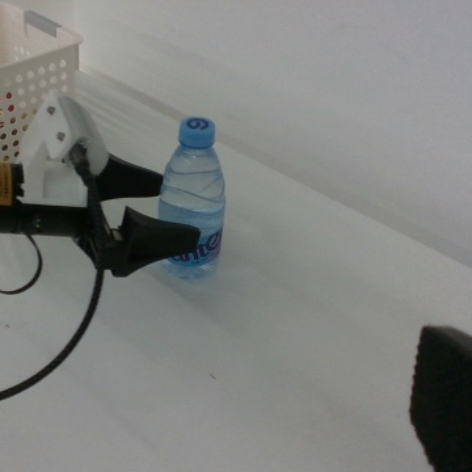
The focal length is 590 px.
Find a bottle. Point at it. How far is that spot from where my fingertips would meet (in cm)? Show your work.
Where the fingertips would meet: pixel (193, 393), depth ≈ 11.9 cm
Bottle: pixel (192, 201), depth ≈ 53.9 cm
Forward = object depth − fingertip depth = 53.9 − 11.9 = 42.0 cm
Right of the fingertips ≈ 2.2 cm
Down from the fingertips ≈ -6.3 cm
Straight-line distance = √(forward² + right² + down²) = √(42.0² + 2.2² + (-6.3)²) = 42.5 cm
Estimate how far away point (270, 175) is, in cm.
75.2
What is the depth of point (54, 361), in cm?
51.7
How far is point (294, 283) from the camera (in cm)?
61.2
